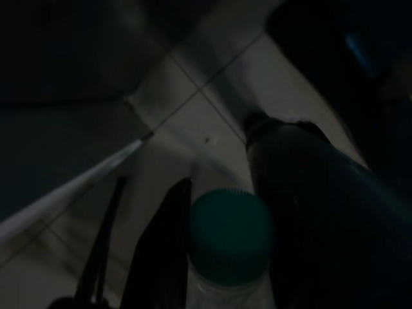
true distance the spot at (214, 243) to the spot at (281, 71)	58.8 centimetres
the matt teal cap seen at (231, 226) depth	8.1 centimetres
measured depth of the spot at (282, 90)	60.5 centimetres
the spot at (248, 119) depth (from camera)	63.0 centimetres
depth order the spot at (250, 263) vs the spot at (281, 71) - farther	the spot at (281, 71)
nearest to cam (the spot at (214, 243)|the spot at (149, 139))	the spot at (214, 243)
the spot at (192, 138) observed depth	65.0 centimetres
